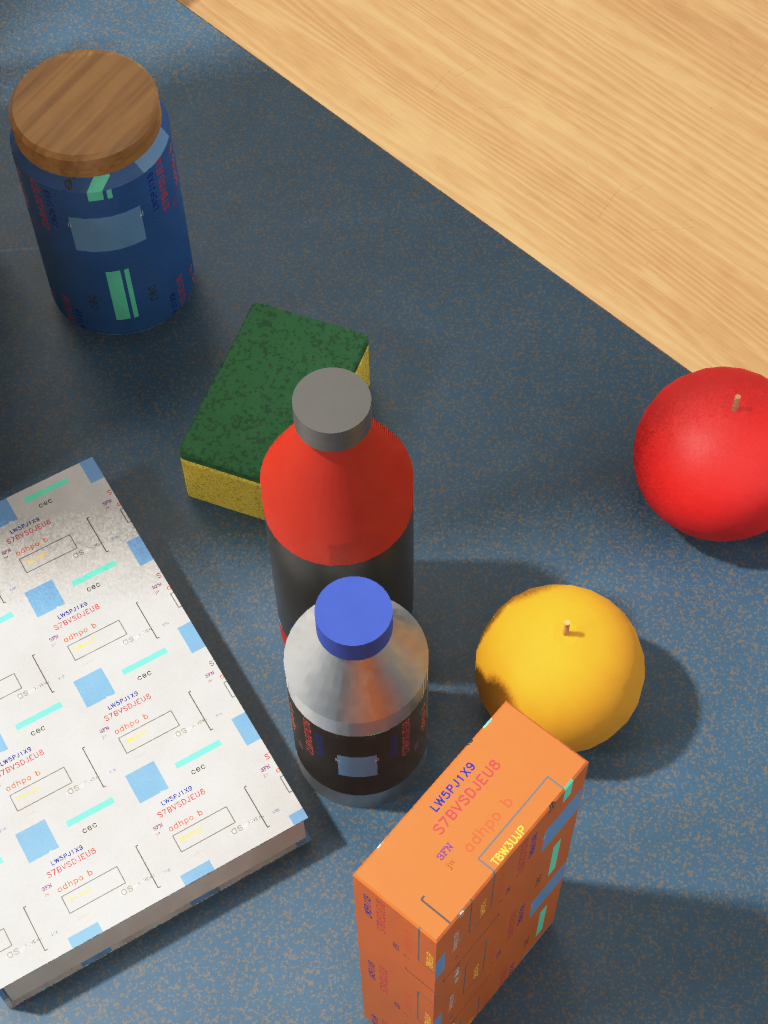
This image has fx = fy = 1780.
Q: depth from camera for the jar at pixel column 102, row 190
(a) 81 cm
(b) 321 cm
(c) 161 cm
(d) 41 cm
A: a
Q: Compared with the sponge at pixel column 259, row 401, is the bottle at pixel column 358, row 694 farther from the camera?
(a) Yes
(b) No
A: b
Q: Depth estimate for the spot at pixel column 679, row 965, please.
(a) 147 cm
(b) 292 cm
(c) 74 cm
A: c
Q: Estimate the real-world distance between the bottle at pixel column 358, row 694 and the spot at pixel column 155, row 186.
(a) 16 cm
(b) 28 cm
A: b
